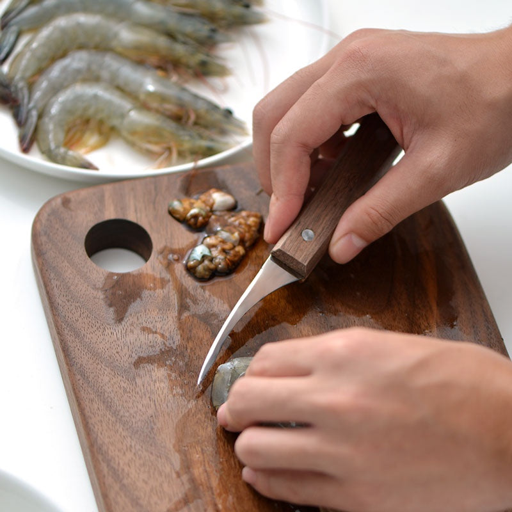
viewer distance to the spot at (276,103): 44.1 cm
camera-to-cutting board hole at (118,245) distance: 46.3 cm
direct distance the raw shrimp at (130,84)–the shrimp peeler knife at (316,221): 18.7 cm
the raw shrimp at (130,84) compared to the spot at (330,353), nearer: the spot at (330,353)
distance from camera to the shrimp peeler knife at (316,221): 42.5 cm
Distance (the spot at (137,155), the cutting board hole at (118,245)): 8.0 cm
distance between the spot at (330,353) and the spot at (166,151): 22.7 cm
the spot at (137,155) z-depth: 52.7 cm
